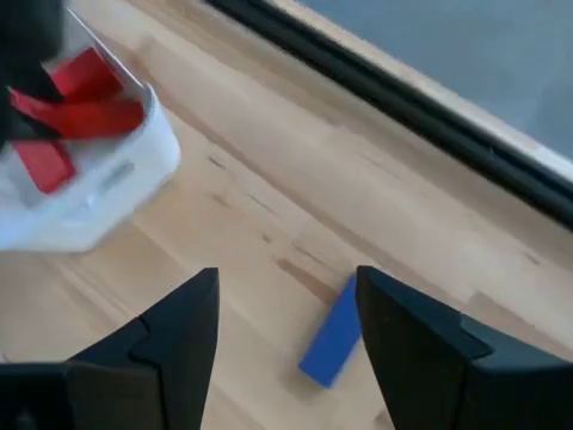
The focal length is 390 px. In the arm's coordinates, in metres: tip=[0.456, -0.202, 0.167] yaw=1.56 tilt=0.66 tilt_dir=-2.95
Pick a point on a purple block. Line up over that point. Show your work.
Purple block: at (331, 335)
Spot straight below the gripper: (309, 310)
Gap right in the image ≈ 0.014 m
Gap up in the image ≈ -0.016 m
Image right, in the arm's axes = (cos(yaw), sin(yaw)) = (cos(1.56), sin(1.56)) = (0.011, 1.000)
Image up, in the arm's axes = (-sin(yaw), cos(yaw)) = (-1.000, 0.011)
Move = gap right × image right + gap up × image up = 0.014 × (0.011, 1.000) + (-0.016) × (-1.000, 0.011) = (0.016, 0.014) m
Target = tip + move = (0.456, -0.202) + (0.016, 0.014) = (0.472, -0.188) m
Distance to move = √(0.016² + 0.014²) = 0.021 m
Lined up before the move (within 0.02 m)? 0.021 ≥ 0.02, so no
